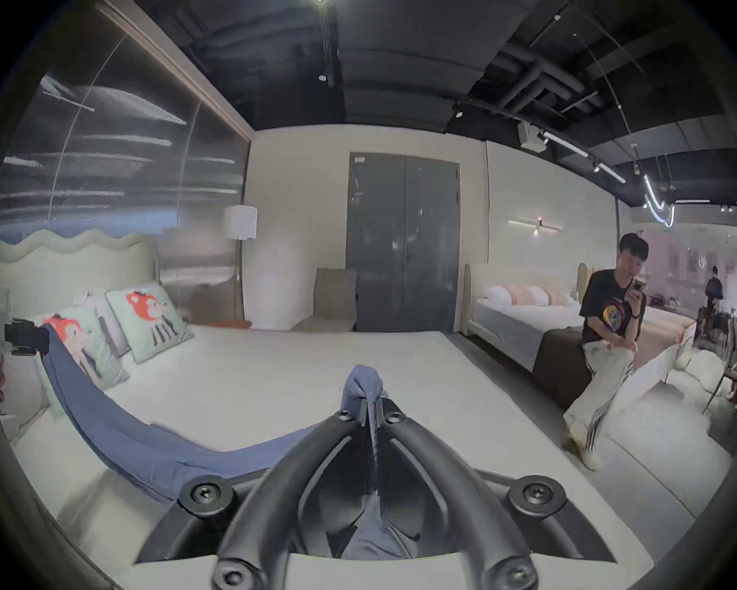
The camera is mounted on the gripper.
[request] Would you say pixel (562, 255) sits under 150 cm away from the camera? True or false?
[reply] false
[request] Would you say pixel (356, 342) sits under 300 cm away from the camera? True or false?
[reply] true
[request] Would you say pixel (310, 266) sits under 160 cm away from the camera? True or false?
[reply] false
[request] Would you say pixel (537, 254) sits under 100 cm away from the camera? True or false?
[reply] false
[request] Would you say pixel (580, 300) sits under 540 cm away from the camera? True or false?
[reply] true
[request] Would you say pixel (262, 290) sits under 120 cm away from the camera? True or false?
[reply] false
